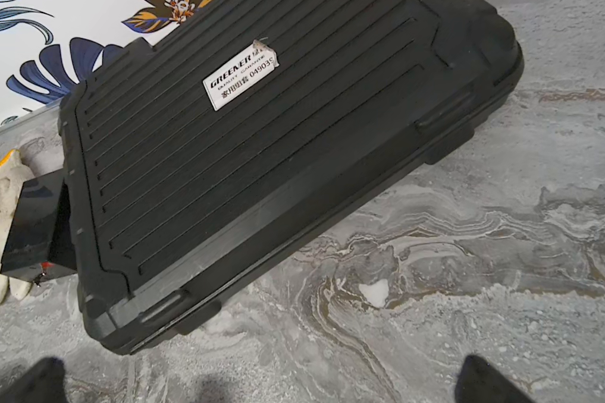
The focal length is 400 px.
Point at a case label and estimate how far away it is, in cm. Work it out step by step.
Pixel: (247, 68)
Endpoints: (209, 97), (271, 49)
Apparent span = √((271 - 209)² + (97 - 49)²) = 78 px
Physical span ≈ 6.6 cm
Depth = focal length · physical span / apparent span = 400 · 6.6 / 78 = 33.8 cm
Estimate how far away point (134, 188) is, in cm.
33.4
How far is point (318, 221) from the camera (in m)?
0.287
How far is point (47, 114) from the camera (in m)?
0.615
